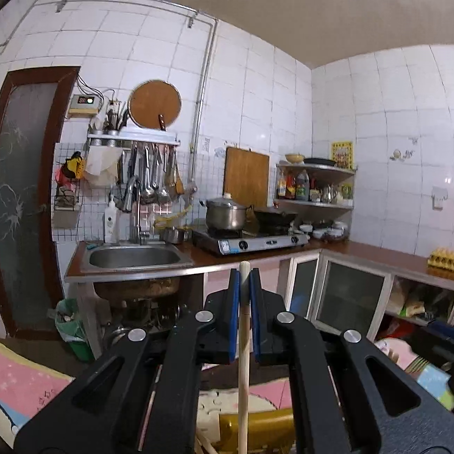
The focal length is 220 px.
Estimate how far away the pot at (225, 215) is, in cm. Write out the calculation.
Real size ≈ 24.6 cm
Edge pixels: (205, 219), (247, 207)
Size in pixels = sqrt((247 - 205)^2 + (219 - 207)^2) = 44 px
Depth = focal length * real size / size in pixels = 220 * 24.6 / 44 = 123.0 cm
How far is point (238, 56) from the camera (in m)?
1.48
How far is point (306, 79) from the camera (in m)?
2.04
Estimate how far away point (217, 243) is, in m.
1.06
